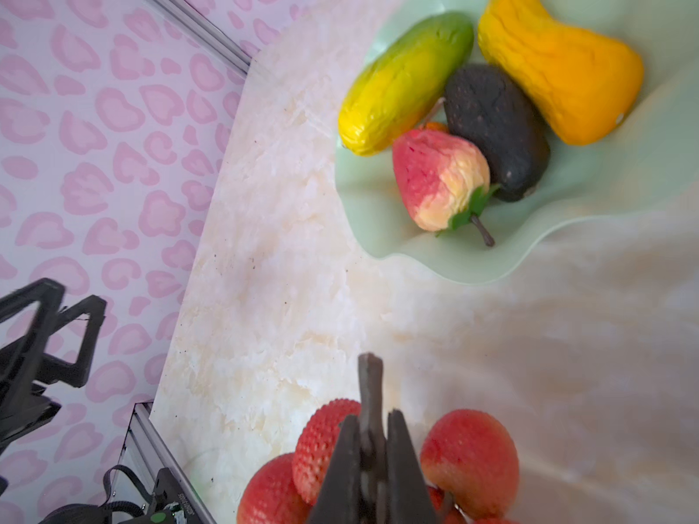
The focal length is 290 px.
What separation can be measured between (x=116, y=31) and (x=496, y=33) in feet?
2.307

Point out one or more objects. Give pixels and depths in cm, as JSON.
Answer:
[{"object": "strawberry", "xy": [441, 182], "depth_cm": 15.3}]

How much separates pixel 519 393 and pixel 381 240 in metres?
0.120

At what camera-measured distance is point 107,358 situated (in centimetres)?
58.0

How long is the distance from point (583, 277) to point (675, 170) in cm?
6.8

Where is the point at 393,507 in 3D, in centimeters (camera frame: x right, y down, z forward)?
(0.9, 4.7, 6.0)

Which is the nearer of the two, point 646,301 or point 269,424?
point 646,301

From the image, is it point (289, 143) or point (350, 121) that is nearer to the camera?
point (350, 121)

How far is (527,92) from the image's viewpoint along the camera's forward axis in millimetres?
162

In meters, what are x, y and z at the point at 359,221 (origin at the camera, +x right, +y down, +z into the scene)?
(0.008, -0.027, 0.208)

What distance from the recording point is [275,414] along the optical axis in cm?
31.2

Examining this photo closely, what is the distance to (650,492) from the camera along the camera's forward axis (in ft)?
0.396

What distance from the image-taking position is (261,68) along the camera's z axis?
59.9 cm

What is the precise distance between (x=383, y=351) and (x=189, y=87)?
0.698 m

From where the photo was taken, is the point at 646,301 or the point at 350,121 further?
the point at 350,121

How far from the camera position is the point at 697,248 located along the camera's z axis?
0.417ft

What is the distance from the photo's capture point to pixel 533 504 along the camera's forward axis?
5.83 inches

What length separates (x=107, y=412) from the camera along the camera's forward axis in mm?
584
